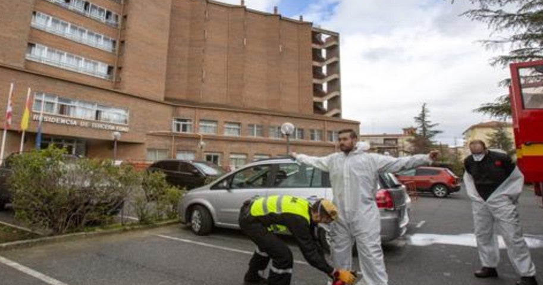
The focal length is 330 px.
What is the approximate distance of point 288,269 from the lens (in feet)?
11.3

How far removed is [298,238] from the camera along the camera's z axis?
333 centimetres

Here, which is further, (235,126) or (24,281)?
(235,126)

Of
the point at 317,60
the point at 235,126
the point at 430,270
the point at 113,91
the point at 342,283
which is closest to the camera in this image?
the point at 342,283

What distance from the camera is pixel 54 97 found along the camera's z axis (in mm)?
25715

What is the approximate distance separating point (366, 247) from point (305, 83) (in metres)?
47.0

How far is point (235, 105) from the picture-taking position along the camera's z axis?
1693 inches

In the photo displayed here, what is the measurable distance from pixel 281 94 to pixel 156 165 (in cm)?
3321

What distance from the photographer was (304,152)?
41.4 m

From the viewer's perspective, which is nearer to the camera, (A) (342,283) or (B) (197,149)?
(A) (342,283)

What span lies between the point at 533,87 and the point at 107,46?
114 feet

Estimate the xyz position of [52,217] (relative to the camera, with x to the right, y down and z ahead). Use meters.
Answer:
(-4.16, 1.42, 6.06)

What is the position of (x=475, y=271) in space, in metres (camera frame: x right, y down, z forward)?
(2.88, 1.83, 4.77)

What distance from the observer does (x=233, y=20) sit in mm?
45241

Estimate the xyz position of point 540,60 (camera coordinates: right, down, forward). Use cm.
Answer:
(406, -123, 528)

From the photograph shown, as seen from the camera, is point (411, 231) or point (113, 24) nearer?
point (411, 231)

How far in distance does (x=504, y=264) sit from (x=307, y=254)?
378 centimetres

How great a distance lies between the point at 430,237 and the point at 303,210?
5.02m

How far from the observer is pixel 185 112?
3539 cm

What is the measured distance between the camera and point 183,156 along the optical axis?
33655 mm

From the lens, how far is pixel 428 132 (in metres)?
59.2

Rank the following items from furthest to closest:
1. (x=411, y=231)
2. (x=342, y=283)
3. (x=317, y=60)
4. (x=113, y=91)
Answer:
(x=317, y=60), (x=113, y=91), (x=411, y=231), (x=342, y=283)

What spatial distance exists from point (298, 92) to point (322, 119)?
19.6 feet
